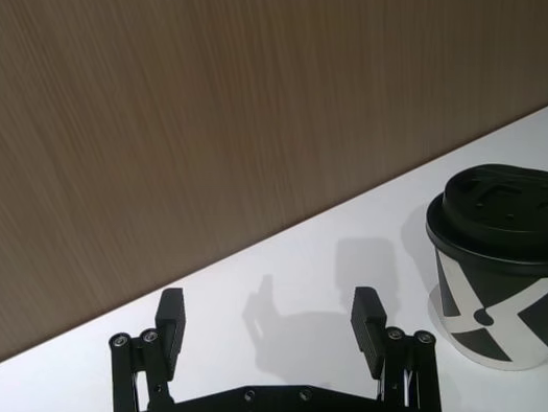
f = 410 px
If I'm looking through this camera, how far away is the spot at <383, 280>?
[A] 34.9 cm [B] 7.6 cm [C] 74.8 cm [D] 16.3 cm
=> A
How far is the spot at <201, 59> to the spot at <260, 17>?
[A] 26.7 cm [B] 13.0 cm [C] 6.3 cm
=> C
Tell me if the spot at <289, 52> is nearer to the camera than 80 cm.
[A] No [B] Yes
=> B
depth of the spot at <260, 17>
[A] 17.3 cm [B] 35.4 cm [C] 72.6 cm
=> B
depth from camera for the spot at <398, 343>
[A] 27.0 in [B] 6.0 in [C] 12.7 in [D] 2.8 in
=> B
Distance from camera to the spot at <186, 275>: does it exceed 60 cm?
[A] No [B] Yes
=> A
